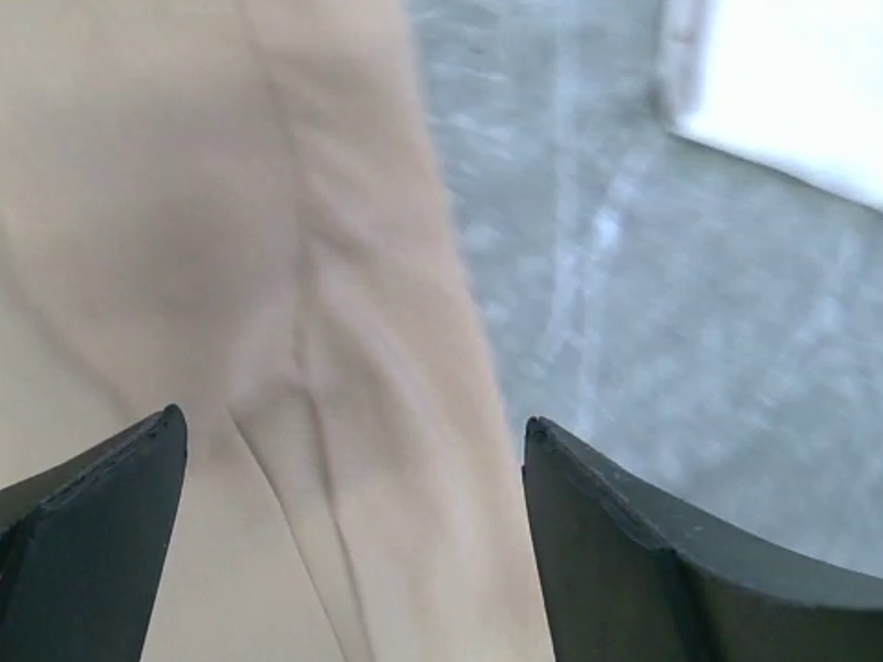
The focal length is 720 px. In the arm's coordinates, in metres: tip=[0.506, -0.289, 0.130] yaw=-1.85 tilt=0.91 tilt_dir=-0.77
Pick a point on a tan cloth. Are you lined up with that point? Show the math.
Tan cloth: pixel (116, 171)
Spot straight below the gripper: (189, 360)
Error right in the image: about -0.024 m
Error up in the image: about 0.063 m
Image right, in the arm's axes = (cos(yaw), sin(yaw)) = (cos(-1.85), sin(-1.85)) = (-0.276, -0.961)
Image up, in the arm's axes = (-sin(yaw), cos(yaw)) = (0.961, -0.276)
Move = error right * image right + error up * image up = -0.024 * (-0.276, -0.961) + 0.063 * (0.961, -0.276) = (0.067, 0.006) m
Goal = tip + move = (0.506, -0.289) + (0.067, 0.006) = (0.573, -0.283) m
Length of the move = sqrt(0.067^2 + 0.006^2) = 0.067 m
Lined up (within 0.02 m)? 0.067 >= 0.02, so no
